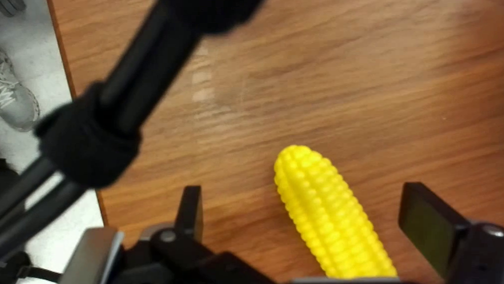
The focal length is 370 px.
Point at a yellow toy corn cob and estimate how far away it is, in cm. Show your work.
Location: (331, 215)
Endpoints: (301, 237), (358, 201)
Size in pixels = sqrt((358 - 301)^2 + (237 - 201)^2) = 67 px
Actual size: about 3.0 cm
Depth = focal length * actual size / size in pixels = 370 * 3.0 / 67 = 16.6 cm
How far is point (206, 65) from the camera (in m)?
0.197
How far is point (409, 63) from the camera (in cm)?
19.2
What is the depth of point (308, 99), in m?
0.193
